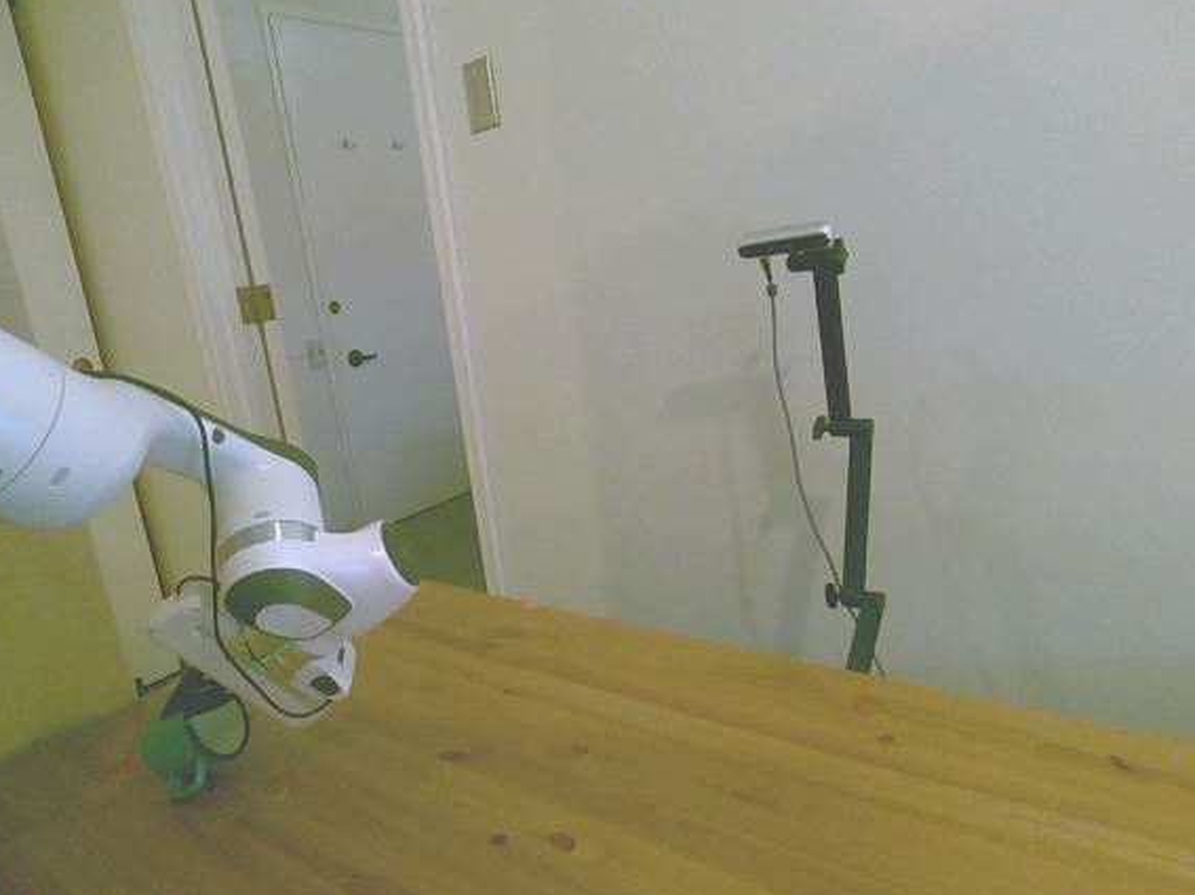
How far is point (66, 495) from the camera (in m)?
0.524
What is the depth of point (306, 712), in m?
0.874
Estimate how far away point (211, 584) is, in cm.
79.5
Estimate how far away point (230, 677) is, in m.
0.841
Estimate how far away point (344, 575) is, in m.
0.725
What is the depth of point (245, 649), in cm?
81.4
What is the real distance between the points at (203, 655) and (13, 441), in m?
0.389
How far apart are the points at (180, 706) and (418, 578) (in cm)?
31.4
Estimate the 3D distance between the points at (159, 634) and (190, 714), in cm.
12.4
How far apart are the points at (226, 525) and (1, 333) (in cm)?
26.1
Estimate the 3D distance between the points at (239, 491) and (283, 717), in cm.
27.9
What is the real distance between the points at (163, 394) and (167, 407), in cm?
1.7
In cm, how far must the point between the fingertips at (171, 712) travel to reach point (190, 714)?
2.9
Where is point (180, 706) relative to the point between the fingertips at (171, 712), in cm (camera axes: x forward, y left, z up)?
-2.1, -1.8, 1.2
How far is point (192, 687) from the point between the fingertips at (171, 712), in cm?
6.3
